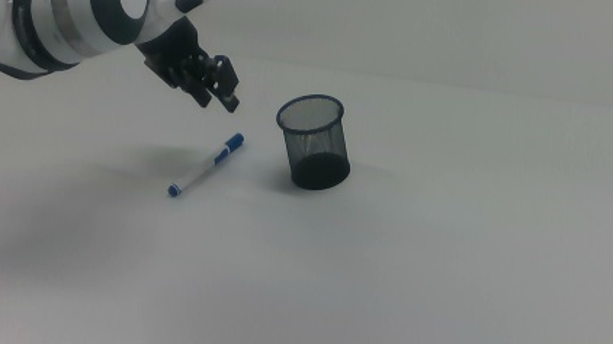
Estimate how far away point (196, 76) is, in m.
1.162
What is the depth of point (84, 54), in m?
0.977
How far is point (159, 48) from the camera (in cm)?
110.6
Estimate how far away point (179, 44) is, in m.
1.113
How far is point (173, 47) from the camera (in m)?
1.110
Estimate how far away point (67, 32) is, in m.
0.950
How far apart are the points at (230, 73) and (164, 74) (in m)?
0.113
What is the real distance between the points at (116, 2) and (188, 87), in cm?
28.8
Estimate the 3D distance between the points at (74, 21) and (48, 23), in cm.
3.2
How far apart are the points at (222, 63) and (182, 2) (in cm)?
10.3
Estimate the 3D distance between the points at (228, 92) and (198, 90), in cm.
8.8
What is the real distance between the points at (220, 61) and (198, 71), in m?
0.040
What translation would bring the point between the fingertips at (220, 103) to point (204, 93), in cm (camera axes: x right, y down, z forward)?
-2.4, -1.5, 0.8
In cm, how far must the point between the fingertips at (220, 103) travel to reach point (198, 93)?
3.4
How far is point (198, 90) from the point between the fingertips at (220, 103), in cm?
3.5
